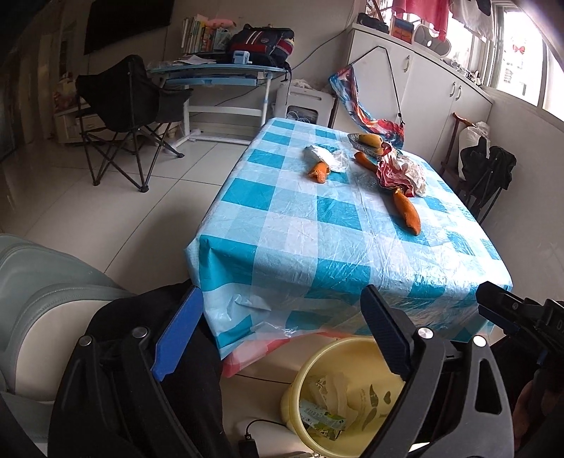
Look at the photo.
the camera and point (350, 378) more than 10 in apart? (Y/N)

Y

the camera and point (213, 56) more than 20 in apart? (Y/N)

Y

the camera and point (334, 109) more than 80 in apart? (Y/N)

N

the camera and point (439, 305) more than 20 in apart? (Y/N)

N

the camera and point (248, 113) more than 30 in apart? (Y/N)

Y

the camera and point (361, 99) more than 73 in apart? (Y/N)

N

